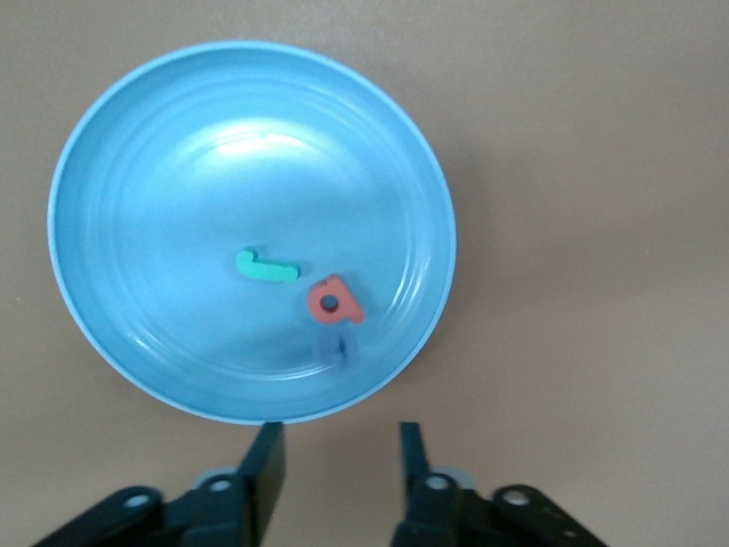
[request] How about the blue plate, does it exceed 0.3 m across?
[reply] nope
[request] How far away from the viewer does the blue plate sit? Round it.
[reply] The picture puts the blue plate at a depth of 0.22 m.
